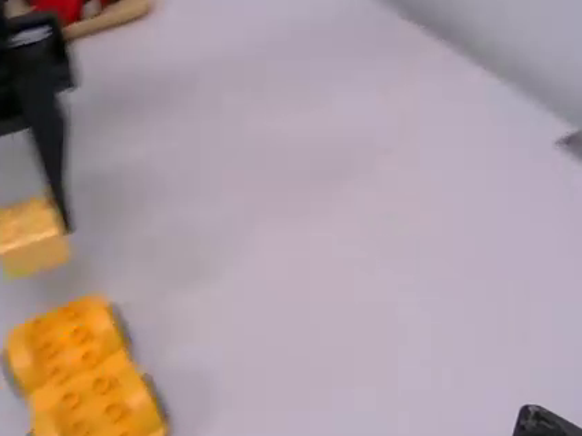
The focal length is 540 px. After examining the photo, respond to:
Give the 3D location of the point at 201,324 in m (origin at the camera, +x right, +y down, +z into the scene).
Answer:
(-0.052, 0.061, 0.304)

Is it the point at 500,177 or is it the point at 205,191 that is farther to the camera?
the point at 500,177

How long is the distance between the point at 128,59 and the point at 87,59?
3.6 cm

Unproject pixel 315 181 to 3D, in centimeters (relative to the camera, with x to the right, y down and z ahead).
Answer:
(1.6, -2.5, 38.8)

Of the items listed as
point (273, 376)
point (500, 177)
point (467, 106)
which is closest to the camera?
point (273, 376)

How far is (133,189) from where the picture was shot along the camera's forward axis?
1.210 ft

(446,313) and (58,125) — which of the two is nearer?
(58,125)

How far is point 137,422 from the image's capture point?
0.237m

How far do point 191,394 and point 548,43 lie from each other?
0.404 meters

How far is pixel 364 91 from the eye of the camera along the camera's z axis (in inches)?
18.28

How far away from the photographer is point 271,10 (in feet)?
1.784

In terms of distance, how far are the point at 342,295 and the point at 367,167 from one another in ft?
0.377

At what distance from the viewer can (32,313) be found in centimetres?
29.9

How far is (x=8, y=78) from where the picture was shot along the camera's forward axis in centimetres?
24.7

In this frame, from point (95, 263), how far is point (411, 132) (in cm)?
25.8

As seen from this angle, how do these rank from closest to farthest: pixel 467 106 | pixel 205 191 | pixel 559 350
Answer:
1. pixel 559 350
2. pixel 205 191
3. pixel 467 106

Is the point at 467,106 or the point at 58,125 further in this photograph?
the point at 467,106

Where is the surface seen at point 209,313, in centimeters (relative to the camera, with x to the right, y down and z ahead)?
(-4.8, 5.6, 30.9)

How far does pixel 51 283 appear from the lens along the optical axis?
0.314 m

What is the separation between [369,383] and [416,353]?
0.034 meters

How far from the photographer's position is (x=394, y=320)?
317mm

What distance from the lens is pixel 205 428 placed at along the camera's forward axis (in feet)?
0.868

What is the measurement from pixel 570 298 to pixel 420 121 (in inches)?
6.95
